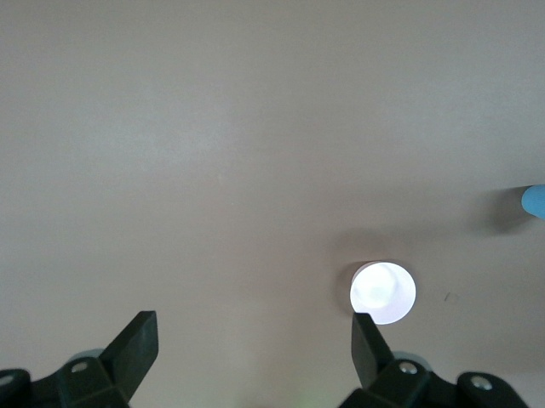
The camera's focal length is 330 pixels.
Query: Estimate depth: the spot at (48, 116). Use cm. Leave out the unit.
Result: 60.3
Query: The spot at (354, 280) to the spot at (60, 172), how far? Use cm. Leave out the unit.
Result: 58.6
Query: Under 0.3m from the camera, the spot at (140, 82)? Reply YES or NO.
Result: NO
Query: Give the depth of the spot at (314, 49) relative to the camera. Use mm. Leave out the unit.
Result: 577
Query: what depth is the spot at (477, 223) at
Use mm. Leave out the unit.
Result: 617
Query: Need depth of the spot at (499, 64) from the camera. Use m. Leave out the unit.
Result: 0.574
